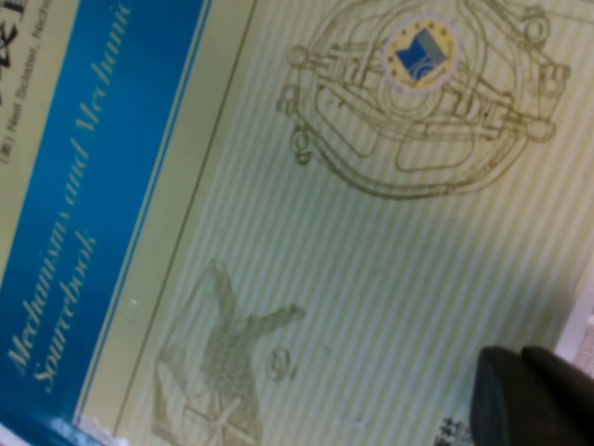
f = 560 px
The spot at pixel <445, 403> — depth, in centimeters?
12.4

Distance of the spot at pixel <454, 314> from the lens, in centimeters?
12.3

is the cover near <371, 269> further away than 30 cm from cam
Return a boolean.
False

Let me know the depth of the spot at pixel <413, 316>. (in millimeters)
126

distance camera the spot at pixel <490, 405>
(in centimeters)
10.4

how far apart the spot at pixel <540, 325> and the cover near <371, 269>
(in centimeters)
3.7

